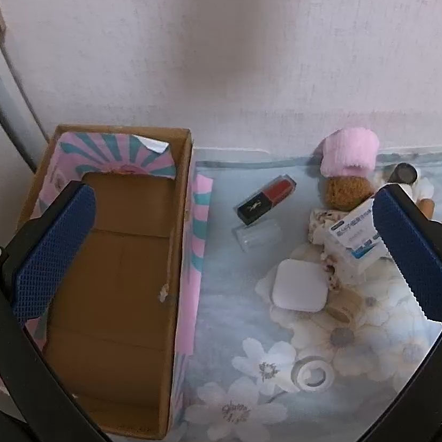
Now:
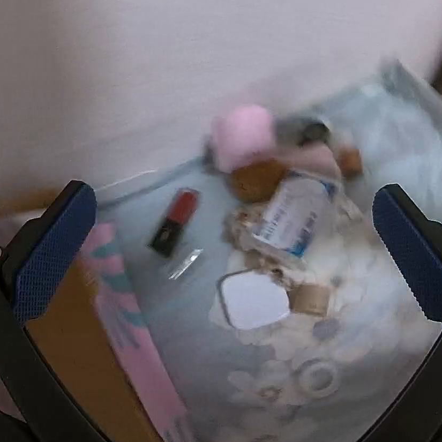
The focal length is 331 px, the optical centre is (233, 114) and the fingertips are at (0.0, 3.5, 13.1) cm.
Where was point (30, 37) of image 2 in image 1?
[233, 11]
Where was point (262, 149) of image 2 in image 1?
[361, 166]
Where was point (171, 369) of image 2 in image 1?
[200, 316]
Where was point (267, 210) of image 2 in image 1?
[346, 215]
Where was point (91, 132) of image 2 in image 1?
[239, 100]
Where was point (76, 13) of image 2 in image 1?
[273, 7]
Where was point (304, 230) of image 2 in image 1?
[369, 241]
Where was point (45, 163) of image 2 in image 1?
[189, 109]
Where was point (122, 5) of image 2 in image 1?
[305, 14]
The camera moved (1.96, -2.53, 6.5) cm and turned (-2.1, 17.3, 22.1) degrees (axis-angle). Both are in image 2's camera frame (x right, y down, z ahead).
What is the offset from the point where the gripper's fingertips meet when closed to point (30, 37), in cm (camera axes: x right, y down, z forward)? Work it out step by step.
Match in image 1: (233, 11)
Lens distortion: too large to triangulate
Estimated depth ≈ 19.8 cm
Right of the camera ≈ -14.4 cm
Down from the camera ≈ -5.5 cm
Offset = (right, down, depth) − fingertips = (-14.4, -5.5, 19.8) − (0.0, 3.5, 13.1) = (-14.4, -9.0, 6.7) cm
Between the fingers? no
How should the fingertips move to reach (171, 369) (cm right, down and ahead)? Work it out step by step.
Match in image 1: (200, 316)
Lens distortion: too large to triangulate
Estimated depth ≈ 23.0 cm
Right of the camera ≈ -5.7 cm
Down from the camera ≈ 23.3 cm
Offset = (right, down, depth) − fingertips = (-5.7, 23.3, 23.0) − (0.0, 3.5, 13.1) = (-5.7, 19.8, 9.9) cm
Between the fingers? no
